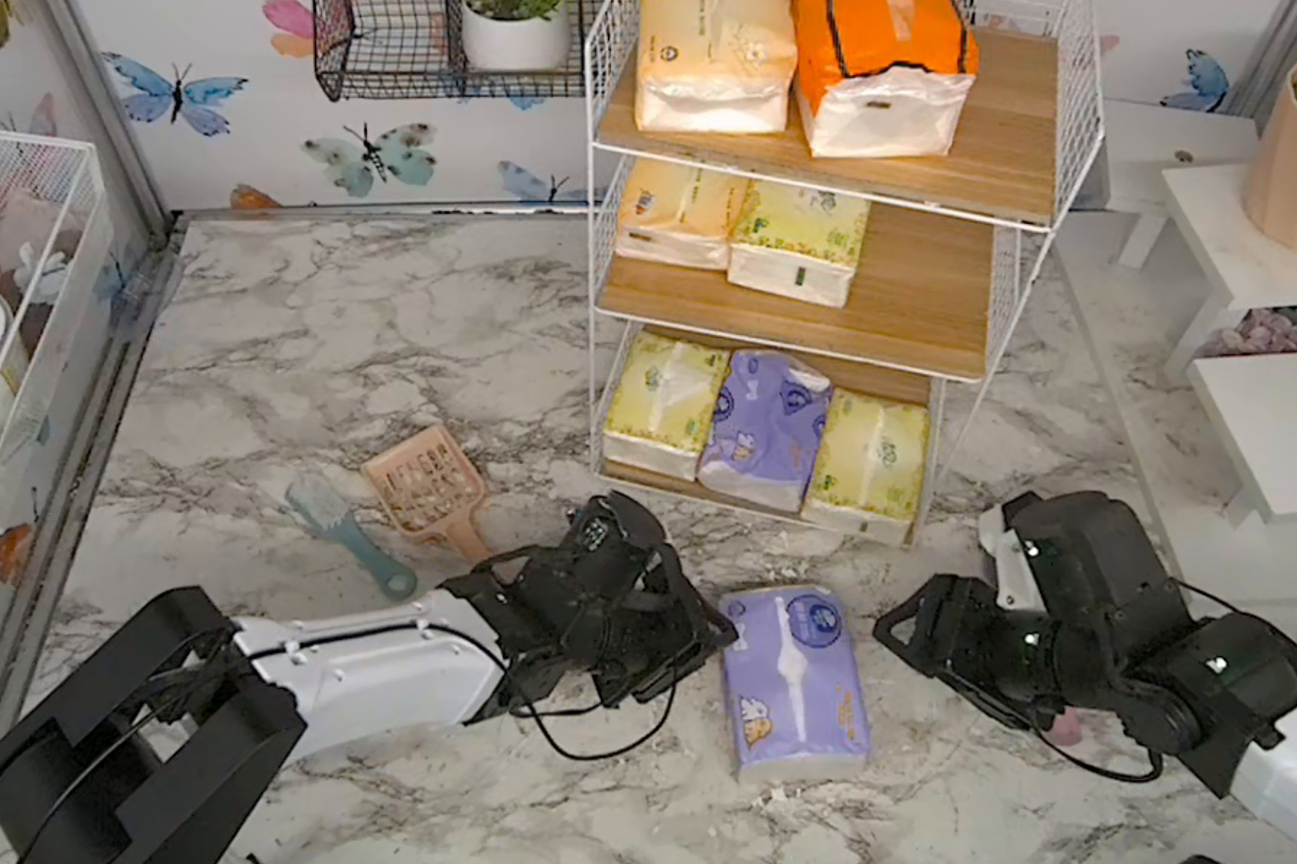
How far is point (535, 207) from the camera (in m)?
1.269
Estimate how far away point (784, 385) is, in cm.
102.0
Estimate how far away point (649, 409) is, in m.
0.996
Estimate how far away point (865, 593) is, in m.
0.947
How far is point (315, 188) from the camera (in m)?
1.246
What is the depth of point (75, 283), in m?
0.748
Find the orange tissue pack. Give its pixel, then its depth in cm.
(883, 55), 65.3 cm
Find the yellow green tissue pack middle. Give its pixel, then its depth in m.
(784, 240), 0.798 m
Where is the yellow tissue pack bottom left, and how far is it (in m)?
(663, 403), 1.000 m
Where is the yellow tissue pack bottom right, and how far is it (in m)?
(873, 455), 0.966 m
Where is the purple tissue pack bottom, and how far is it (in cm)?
(766, 437), 98.3 cm
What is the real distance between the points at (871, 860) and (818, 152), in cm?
52.7
